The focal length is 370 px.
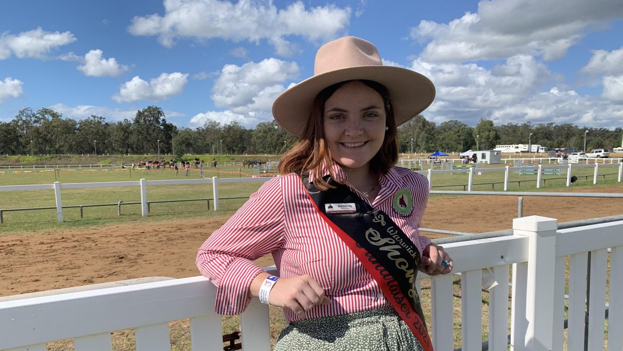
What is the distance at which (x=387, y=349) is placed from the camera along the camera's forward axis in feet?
3.52

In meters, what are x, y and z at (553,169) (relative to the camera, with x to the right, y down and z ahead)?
(14.64, -0.34, 22.69)

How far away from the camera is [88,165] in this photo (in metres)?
50.5

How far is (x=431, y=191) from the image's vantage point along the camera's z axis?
461 centimetres

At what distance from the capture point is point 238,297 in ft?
3.45

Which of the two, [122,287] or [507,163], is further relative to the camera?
[507,163]

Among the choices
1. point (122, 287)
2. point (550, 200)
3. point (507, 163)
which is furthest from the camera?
point (507, 163)

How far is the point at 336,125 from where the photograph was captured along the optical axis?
49.5 inches

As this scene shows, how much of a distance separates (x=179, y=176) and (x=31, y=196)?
12220 millimetres

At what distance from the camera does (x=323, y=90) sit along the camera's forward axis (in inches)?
51.6

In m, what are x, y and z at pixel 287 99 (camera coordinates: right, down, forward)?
(-0.09, -0.28, 1.37)

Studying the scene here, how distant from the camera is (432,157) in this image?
50.9 meters

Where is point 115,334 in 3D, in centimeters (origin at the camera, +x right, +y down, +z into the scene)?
(-166, 134, 317)

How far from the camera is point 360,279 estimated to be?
3.59 ft

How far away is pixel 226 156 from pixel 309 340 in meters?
73.4

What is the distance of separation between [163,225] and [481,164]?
3420 centimetres

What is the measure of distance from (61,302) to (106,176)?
31.9m

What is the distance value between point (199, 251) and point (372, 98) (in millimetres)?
755

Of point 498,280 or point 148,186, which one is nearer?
point 498,280

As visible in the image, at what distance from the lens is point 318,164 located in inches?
48.4

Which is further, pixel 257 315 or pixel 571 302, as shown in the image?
pixel 571 302

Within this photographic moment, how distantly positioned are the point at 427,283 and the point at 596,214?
25.1 ft

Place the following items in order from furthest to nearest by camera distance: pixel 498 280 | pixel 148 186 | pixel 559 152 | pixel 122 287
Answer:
1. pixel 559 152
2. pixel 148 186
3. pixel 498 280
4. pixel 122 287
